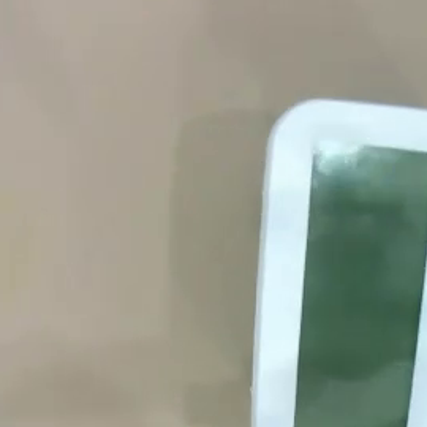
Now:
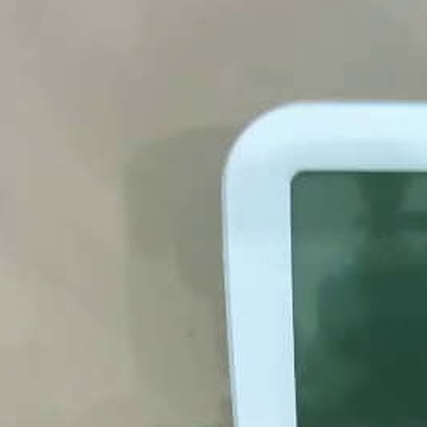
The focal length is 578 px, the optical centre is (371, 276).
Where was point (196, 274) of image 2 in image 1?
[223, 218]
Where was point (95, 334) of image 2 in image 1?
[137, 260]
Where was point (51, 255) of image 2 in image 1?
[108, 197]
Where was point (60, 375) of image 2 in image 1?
[102, 292]
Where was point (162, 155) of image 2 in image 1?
[206, 130]
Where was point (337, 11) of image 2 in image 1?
[343, 41]
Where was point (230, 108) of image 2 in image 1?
[260, 101]
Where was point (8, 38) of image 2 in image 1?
[89, 28]
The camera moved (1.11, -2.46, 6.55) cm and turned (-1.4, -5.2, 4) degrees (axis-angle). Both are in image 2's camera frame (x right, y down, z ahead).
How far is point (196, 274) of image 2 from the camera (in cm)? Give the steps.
In image 1: (223, 218)
Lens distortion: too large to triangulate
Depth by eye ≈ 16.6 cm
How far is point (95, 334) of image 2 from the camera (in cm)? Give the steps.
In image 1: (137, 260)
Lens distortion: too large to triangulate
Depth by eye ≈ 17.0 cm
